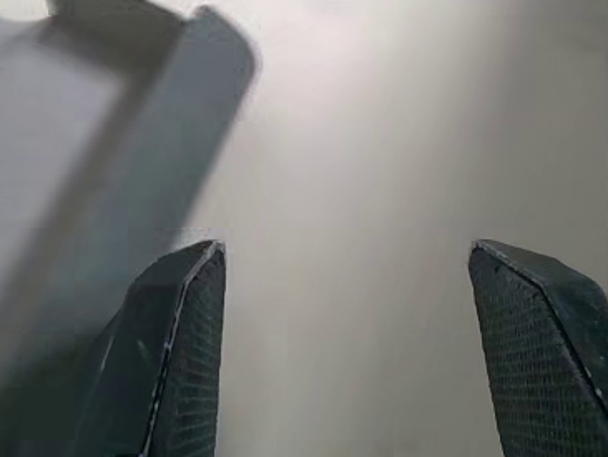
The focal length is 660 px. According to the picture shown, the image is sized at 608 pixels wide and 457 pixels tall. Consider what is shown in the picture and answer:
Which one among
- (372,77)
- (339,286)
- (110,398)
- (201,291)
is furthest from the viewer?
(372,77)

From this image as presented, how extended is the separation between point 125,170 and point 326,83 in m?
0.087

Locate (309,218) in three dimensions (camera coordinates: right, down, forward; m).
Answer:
(0.001, -0.003, 0.167)

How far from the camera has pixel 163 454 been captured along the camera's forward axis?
0.063 metres

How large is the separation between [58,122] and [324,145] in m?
0.070

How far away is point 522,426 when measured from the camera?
0.083 meters

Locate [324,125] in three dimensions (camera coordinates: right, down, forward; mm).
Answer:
(6, -29, 183)

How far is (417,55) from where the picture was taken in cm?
20.6

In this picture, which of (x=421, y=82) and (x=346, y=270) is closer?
(x=346, y=270)

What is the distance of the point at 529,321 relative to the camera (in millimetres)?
80

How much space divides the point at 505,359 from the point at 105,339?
0.173 feet

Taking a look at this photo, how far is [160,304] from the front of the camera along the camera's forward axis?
0.075m

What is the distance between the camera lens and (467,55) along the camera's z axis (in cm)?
21.1

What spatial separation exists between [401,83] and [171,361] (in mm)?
149

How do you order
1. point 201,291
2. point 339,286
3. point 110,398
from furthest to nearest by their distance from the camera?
1. point 339,286
2. point 201,291
3. point 110,398

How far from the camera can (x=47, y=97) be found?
168 millimetres

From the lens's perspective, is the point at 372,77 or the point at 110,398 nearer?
the point at 110,398

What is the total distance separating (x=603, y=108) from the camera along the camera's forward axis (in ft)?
0.690

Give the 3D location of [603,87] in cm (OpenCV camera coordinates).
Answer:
(9.9, -4.7, 21.6)

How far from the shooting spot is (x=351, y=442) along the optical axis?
0.452 feet

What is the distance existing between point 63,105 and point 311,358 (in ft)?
0.298

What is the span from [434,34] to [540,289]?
0.152 metres

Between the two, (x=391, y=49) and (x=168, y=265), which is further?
(x=391, y=49)
